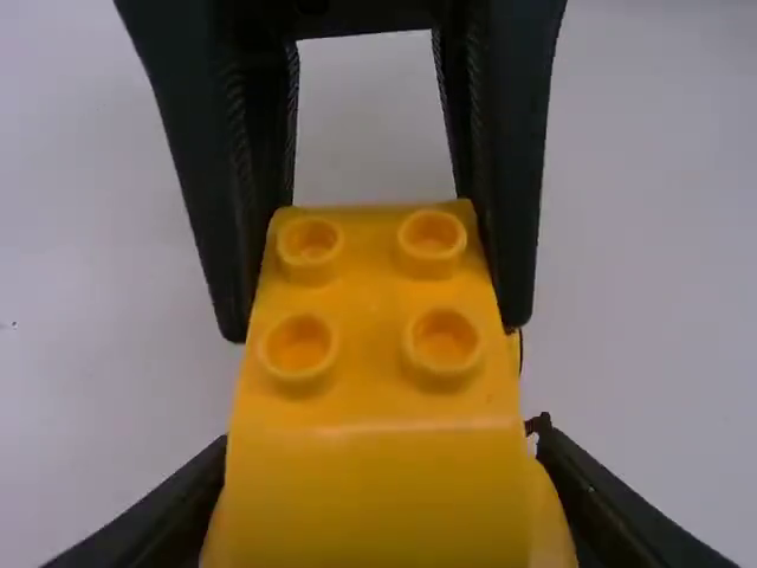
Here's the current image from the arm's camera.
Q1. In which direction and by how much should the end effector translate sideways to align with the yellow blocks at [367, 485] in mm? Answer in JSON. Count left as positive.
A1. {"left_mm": 3}

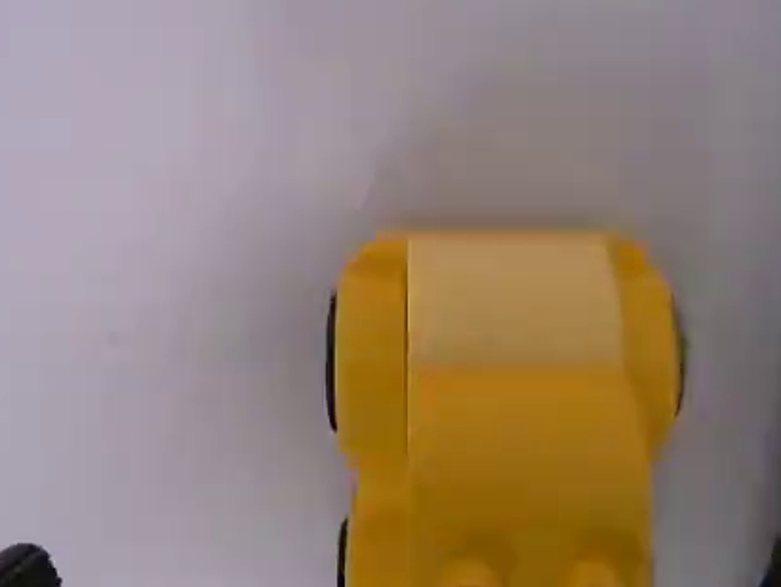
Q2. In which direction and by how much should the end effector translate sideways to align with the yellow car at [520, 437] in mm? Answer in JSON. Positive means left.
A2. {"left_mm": -14}

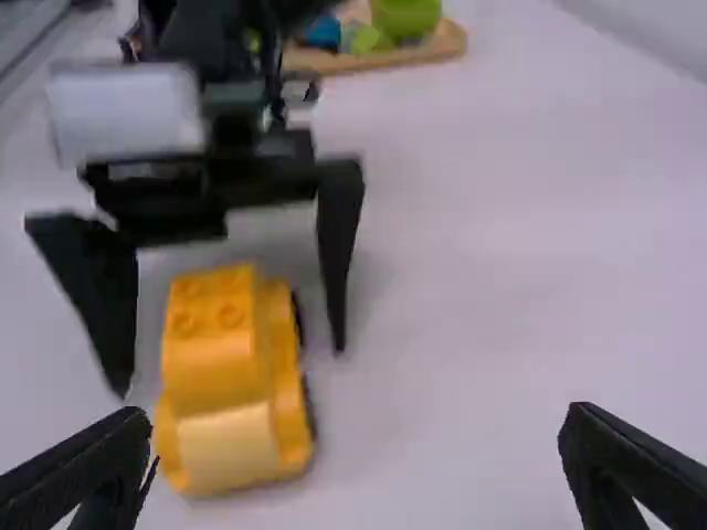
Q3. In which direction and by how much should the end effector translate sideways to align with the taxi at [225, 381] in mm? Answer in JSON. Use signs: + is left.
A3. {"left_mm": 46}

